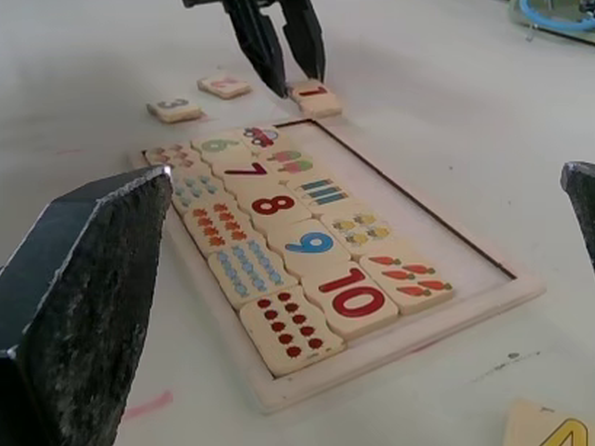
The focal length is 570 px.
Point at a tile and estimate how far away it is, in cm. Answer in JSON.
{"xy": [285, 324], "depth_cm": 21.4}
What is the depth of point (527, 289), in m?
0.238
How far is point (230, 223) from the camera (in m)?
0.270
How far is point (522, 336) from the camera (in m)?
0.215
